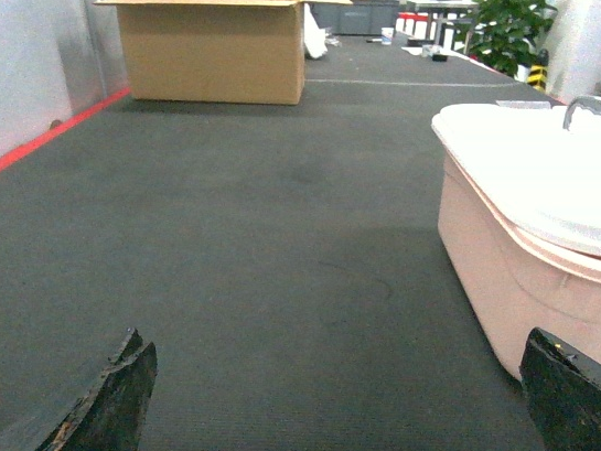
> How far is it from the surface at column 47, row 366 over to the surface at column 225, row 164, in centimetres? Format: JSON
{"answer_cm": 50.0}
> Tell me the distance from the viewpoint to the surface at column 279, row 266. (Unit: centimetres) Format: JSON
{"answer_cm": 51.0}
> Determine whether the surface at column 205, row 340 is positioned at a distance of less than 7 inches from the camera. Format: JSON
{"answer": false}
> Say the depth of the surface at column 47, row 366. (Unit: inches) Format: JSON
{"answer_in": 14.7}
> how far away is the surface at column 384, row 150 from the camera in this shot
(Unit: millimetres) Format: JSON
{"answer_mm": 893}
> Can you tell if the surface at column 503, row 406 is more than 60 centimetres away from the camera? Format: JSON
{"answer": false}
